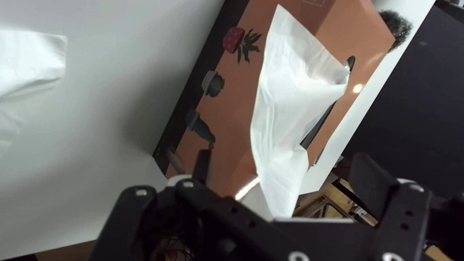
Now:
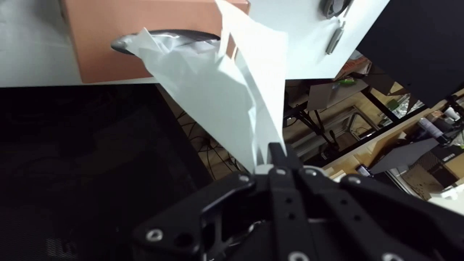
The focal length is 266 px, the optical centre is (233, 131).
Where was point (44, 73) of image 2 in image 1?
out of view
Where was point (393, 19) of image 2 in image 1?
[373, 118]
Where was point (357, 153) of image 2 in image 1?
out of view
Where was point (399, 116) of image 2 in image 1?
hidden
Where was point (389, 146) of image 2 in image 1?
hidden
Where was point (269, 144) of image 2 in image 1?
moved
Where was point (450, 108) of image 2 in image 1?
hidden
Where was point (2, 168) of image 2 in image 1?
out of view
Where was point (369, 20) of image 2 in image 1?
[354, 122]
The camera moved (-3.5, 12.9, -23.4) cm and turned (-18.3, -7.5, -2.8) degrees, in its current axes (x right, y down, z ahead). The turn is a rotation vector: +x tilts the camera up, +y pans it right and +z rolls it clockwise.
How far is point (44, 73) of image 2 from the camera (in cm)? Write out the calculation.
Same point in image 1: out of view, so can't triangulate
Depth by eye ≈ 44.5 cm
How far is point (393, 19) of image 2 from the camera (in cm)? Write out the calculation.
Same point in image 1: (373, 118)
Lens distortion: small
With the camera's turn undone = (373, 118) rotated by (18.3, 7.5, 2.8) degrees = (436, 32)
Disparity in x = 436 - 393 = 43 px
Pixels from centre = 436 - 233 = 203 px
Depth = (focal length * move right - pixels from centre * move ahead) / disparity = (266 * (-3.5) - 203 * (-23.4)) / 43 = (-931 - (-4750.2)) / 43 = 3819.2 / 43 = 88.8 cm
